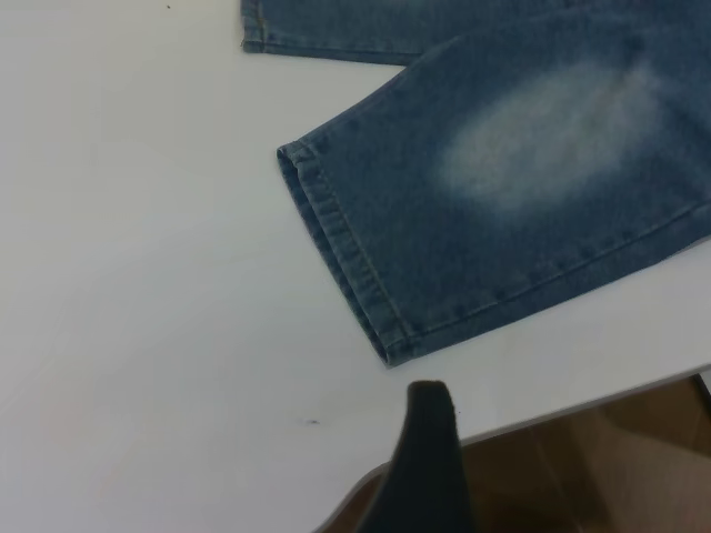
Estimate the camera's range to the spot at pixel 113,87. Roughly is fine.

525 mm.

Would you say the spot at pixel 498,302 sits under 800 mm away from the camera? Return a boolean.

True

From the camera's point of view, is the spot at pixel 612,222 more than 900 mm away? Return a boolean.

False

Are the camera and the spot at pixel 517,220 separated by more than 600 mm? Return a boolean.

False

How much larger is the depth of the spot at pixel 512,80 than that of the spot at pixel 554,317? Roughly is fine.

70 mm.

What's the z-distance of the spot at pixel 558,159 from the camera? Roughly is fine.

459 mm.

